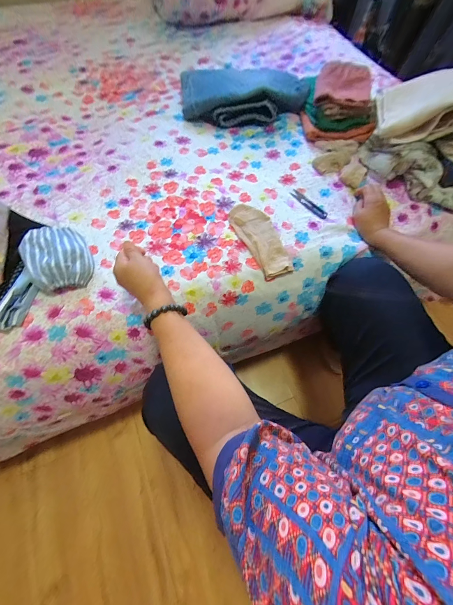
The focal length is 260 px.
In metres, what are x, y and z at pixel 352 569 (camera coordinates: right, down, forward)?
(0.069, 0.145, 0.143)

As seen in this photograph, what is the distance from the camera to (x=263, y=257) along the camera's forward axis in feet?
1.755

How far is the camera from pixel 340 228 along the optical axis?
22.88 inches

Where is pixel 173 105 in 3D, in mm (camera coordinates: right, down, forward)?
(-151, -560, 746)

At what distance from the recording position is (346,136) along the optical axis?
658mm

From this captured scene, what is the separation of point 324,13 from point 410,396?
1.472 metres

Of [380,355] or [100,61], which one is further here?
[100,61]

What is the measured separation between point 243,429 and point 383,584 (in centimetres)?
18.3

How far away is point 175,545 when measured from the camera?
0.697 m

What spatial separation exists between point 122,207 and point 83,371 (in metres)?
0.346

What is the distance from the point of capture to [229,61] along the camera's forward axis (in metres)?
0.924

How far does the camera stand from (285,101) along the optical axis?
2.297 feet

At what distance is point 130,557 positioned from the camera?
675mm

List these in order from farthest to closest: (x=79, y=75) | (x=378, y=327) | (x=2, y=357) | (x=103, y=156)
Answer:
(x=79, y=75)
(x=103, y=156)
(x=378, y=327)
(x=2, y=357)

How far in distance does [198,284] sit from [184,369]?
0.216 metres

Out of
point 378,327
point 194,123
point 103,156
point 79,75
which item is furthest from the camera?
point 79,75

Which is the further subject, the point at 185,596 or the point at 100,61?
the point at 100,61

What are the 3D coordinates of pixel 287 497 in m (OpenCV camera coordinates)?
(0.046, 0.148, 0.200)

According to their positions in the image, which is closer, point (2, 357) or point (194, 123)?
point (2, 357)

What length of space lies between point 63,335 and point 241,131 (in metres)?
0.652

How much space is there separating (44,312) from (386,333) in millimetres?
627

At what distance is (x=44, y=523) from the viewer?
70.1 centimetres

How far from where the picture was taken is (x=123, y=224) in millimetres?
549
